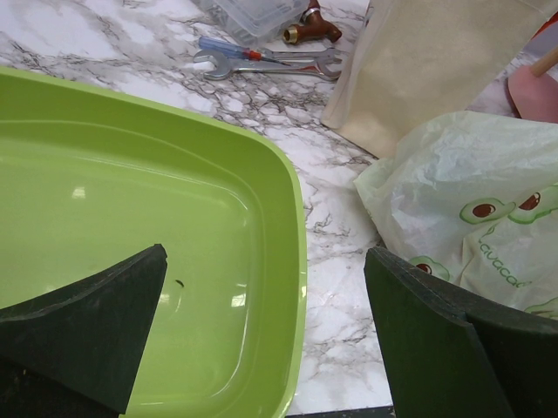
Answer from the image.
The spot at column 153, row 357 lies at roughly 30.2 cm from the camera.
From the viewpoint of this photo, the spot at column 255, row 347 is 32.3 cm away.
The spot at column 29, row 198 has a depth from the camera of 31.8 cm.
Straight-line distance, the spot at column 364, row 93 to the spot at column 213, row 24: 24.5 cm.
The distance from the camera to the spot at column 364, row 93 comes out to 43.4 cm.
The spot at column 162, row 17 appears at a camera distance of 46.3 cm.
